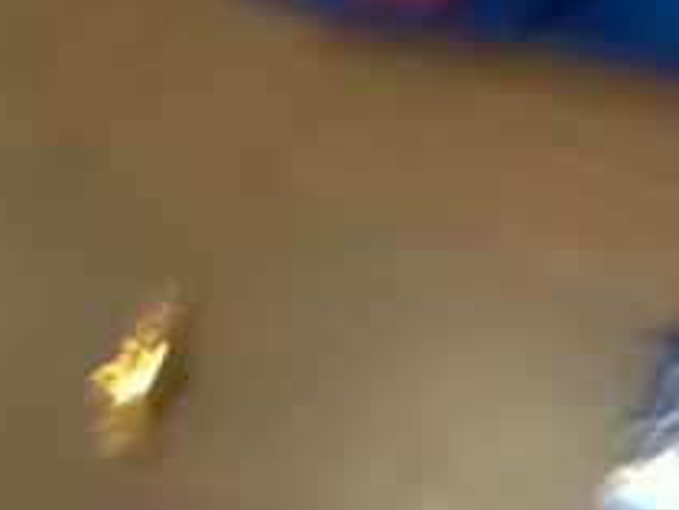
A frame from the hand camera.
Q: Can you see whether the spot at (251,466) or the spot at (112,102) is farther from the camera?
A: the spot at (112,102)
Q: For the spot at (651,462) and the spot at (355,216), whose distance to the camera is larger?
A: the spot at (355,216)
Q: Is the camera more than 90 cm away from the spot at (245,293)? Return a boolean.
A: false
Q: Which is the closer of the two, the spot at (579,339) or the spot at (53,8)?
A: the spot at (579,339)
